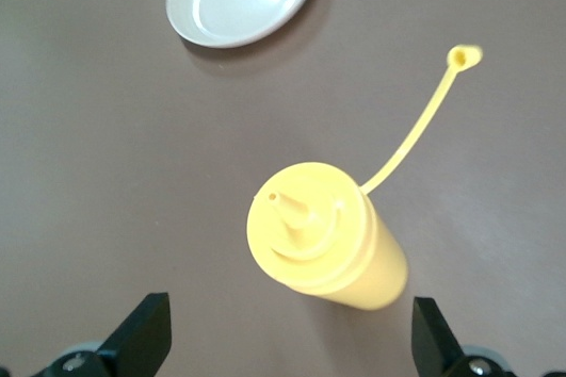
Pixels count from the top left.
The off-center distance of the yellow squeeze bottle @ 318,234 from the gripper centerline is 0.4 in right.
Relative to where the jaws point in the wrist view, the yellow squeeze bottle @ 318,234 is 0.9 in up.
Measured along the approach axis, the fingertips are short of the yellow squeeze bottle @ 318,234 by 0.9 in.
